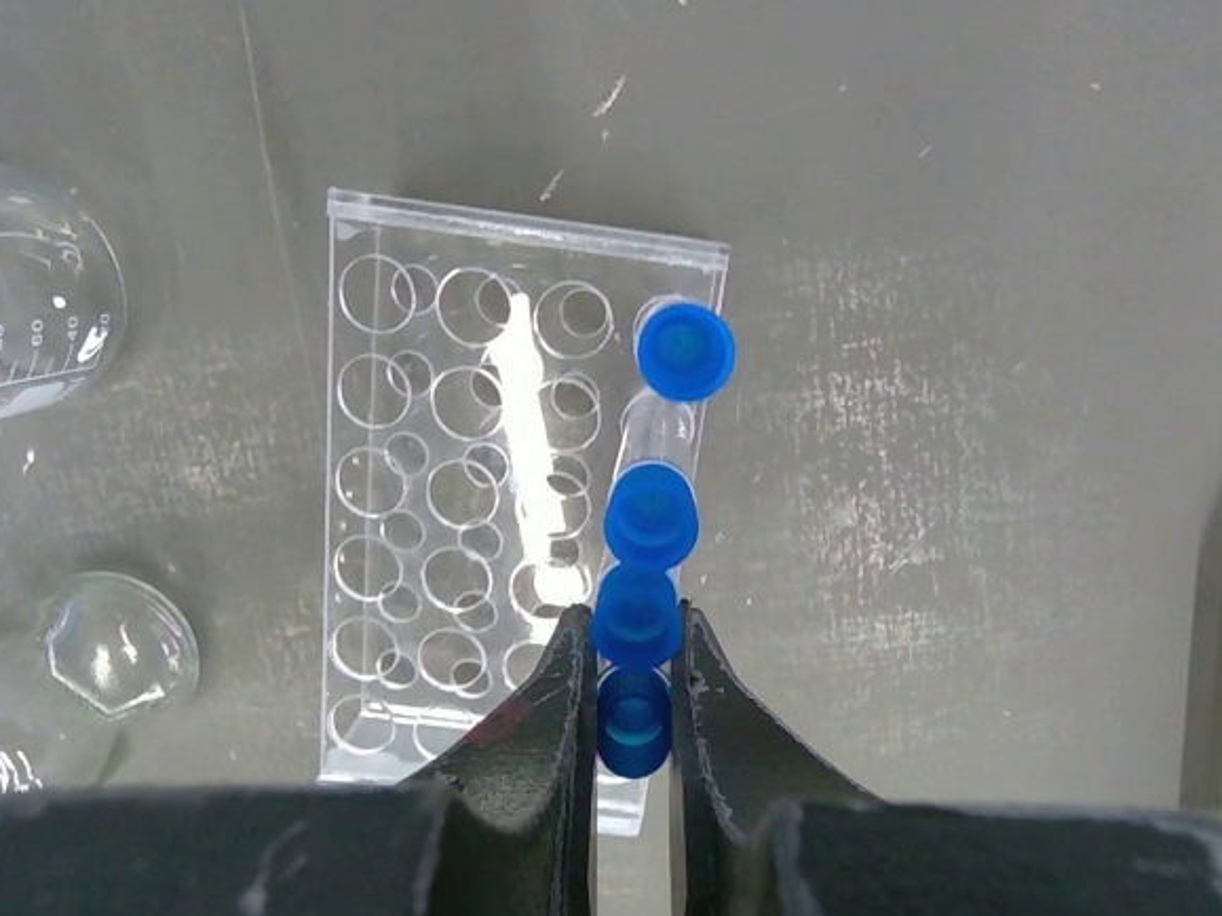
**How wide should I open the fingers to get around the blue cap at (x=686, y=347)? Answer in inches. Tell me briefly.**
0.5 in wide.

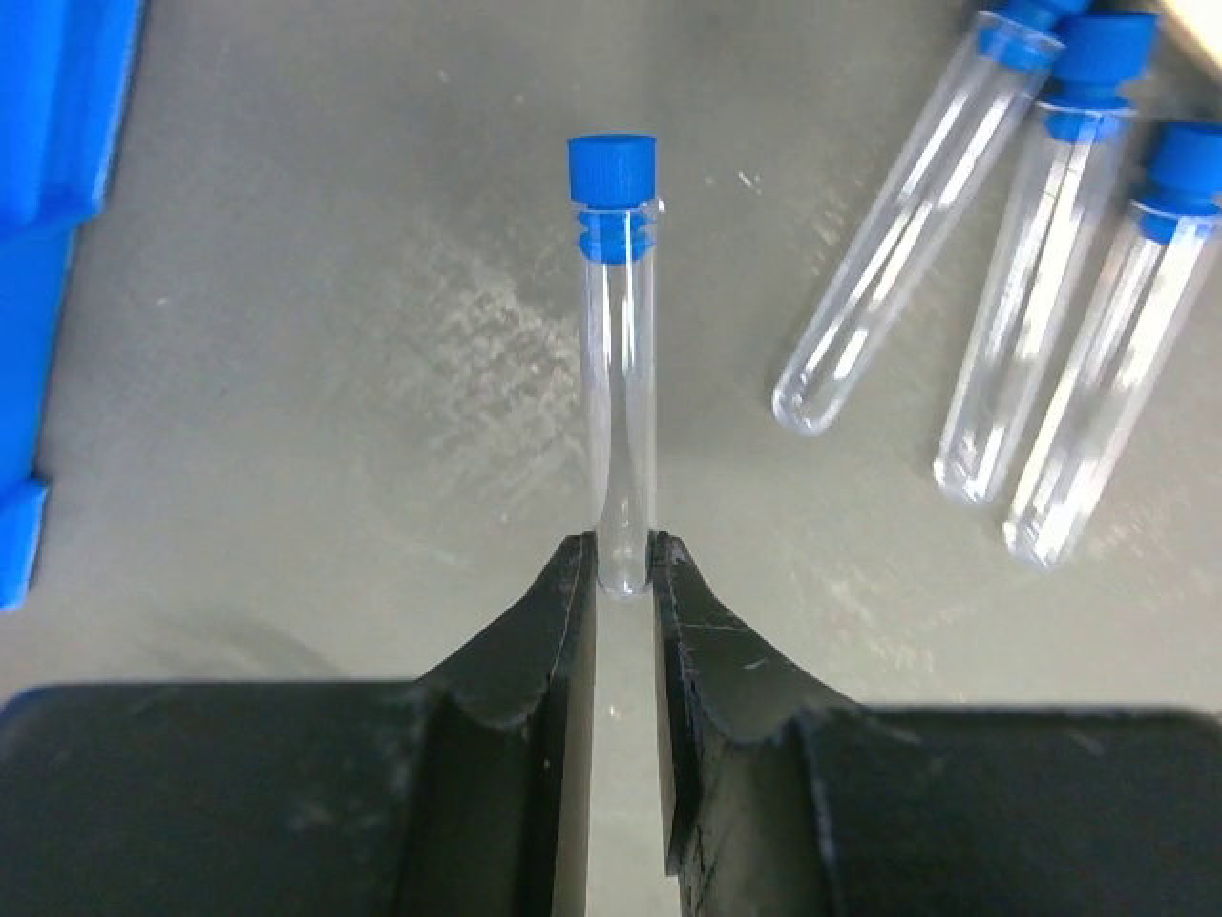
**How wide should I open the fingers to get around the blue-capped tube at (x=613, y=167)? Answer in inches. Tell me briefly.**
0.5 in wide.

